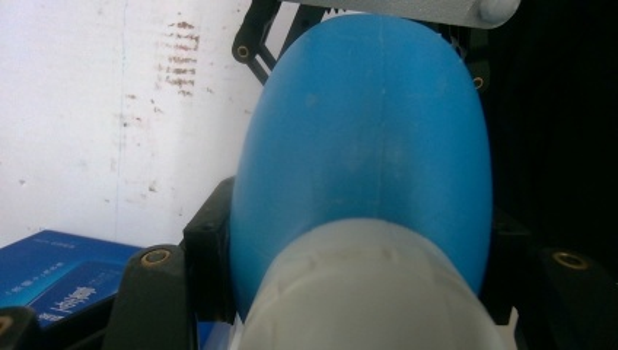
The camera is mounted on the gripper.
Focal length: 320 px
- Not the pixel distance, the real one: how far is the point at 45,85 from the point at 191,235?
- ~38.9 centimeters
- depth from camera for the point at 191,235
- ~7.4 centimeters
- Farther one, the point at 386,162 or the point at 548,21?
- the point at 548,21
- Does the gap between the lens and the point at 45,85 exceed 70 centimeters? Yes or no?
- no
